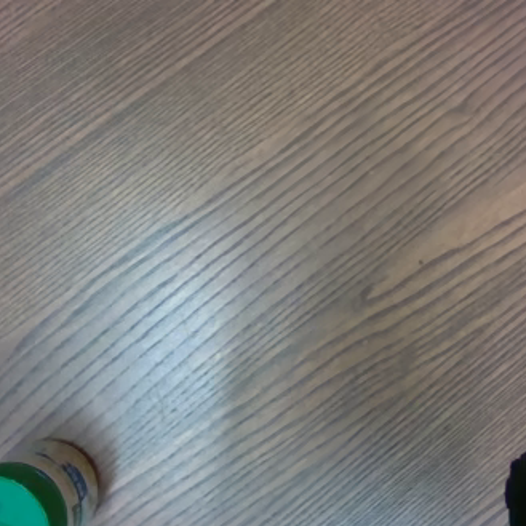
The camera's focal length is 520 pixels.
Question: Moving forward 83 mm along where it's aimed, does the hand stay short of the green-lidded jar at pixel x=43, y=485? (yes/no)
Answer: Yes

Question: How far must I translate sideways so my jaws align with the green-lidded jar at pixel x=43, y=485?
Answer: It's 116 mm to the left.

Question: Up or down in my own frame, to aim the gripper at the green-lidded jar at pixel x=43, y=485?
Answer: It's down in the gripper's frame.

